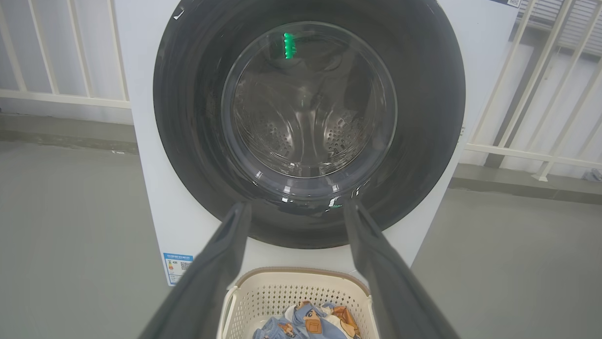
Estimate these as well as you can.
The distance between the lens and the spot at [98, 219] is 0.81 metres.
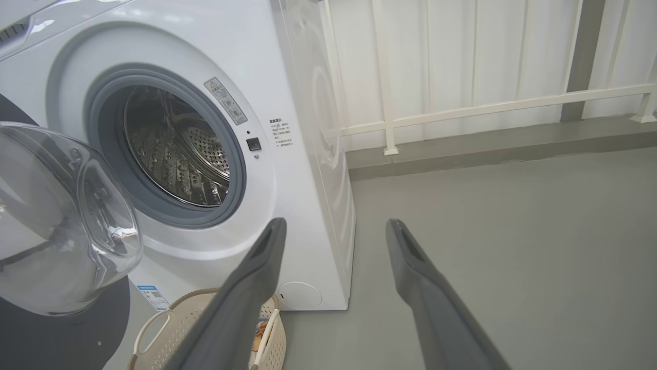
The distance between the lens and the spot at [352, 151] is 1.42 metres.
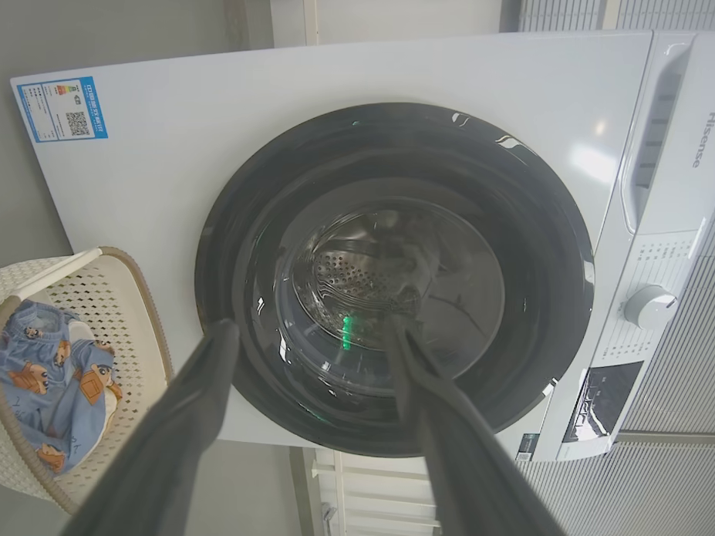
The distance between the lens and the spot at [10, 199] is 0.43 metres.
